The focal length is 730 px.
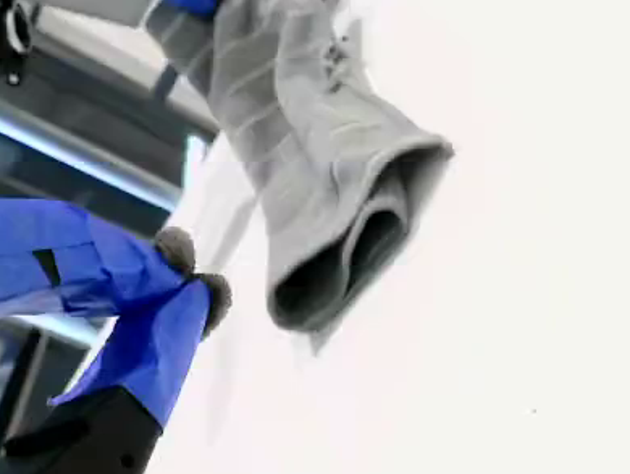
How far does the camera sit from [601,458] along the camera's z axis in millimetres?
175

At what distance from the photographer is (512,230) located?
0.775 feet

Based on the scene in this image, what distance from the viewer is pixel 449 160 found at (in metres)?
0.292

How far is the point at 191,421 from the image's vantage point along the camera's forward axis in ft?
1.326

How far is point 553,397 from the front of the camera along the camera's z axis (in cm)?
19.3

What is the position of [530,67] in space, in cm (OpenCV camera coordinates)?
(7.9, -6.2, 27.4)

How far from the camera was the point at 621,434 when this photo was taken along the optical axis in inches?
6.80

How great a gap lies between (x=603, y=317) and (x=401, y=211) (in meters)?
0.109

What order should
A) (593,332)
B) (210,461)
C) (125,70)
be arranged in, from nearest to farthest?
(593,332), (210,461), (125,70)

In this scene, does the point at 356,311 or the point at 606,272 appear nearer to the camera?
the point at 606,272

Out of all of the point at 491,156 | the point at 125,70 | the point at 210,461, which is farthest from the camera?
the point at 125,70

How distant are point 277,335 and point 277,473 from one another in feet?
0.244

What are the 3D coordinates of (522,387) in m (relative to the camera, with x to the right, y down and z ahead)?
(0.055, 0.040, 0.203)

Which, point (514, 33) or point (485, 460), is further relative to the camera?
point (514, 33)

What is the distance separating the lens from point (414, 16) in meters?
0.401

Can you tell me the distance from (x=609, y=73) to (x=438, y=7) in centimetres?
16.4

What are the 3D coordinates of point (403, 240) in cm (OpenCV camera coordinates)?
(3.5, 0.1, 29.2)

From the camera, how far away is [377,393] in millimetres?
258

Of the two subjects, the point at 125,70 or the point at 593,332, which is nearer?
the point at 593,332

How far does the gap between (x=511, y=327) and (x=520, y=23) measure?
0.141m

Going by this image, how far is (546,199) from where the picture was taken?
230mm

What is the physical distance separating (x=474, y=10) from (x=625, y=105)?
0.456 feet

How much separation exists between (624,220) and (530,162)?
5.2cm
